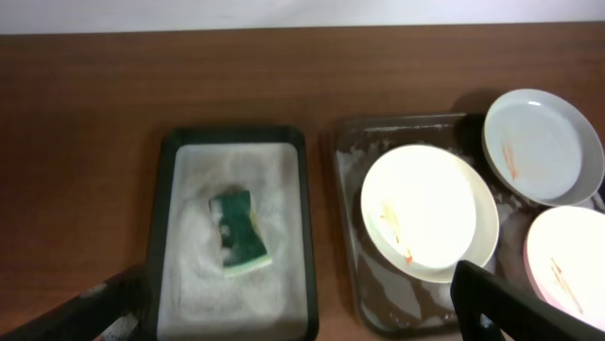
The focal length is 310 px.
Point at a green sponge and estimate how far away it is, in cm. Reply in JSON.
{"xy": [247, 257], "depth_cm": 35.4}
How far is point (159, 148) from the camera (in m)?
0.438
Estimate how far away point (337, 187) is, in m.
0.432
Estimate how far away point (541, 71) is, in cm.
55.3
